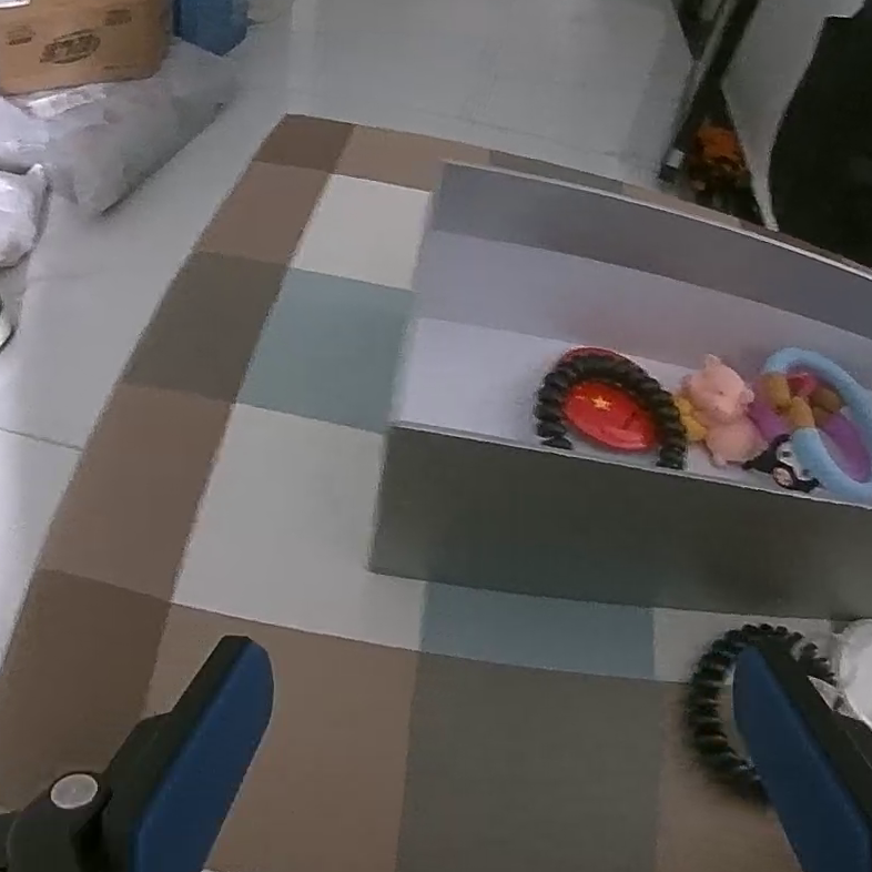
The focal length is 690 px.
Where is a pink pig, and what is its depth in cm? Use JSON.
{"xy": [712, 401], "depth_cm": 21.0}
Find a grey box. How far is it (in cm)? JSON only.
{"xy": [534, 270], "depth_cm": 20.8}
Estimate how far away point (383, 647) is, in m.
0.16
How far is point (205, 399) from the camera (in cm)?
18.9
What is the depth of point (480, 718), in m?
0.16
